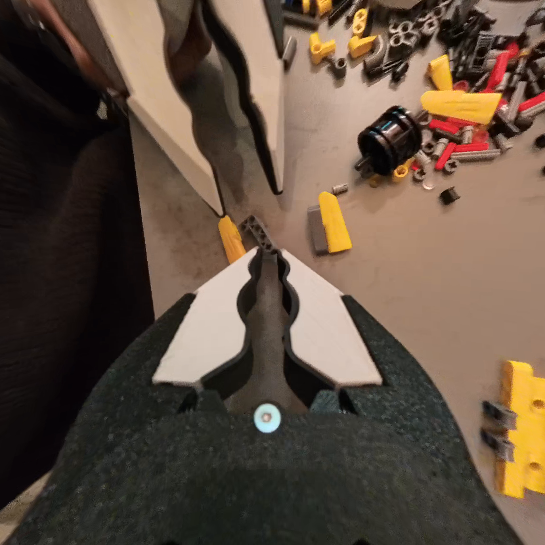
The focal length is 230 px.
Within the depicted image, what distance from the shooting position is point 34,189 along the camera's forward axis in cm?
16.6

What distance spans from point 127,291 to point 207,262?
0.252ft

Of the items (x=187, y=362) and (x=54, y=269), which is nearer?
(x=187, y=362)

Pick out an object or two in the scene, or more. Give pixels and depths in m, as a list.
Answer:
- short grey holed beam (259, 236): 0.165 m

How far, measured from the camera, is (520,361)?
128mm

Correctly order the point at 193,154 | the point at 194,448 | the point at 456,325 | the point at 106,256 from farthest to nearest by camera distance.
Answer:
the point at 106,256 → the point at 456,325 → the point at 193,154 → the point at 194,448

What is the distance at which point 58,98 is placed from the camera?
208 millimetres

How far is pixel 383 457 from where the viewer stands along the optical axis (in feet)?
0.151

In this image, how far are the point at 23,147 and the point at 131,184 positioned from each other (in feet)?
0.226

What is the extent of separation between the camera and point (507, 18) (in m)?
0.130

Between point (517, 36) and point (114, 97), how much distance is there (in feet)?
0.951

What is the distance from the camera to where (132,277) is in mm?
196

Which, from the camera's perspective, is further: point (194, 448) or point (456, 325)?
point (456, 325)

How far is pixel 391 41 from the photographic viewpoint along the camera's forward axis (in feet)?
0.471

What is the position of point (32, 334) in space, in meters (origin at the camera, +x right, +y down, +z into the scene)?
(-0.146, 0.038, 0.139)

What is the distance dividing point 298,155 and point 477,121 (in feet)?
0.344

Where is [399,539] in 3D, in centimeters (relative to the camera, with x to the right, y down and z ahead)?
(2.1, 4.3, 3.7)

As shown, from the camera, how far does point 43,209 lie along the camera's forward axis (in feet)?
0.540
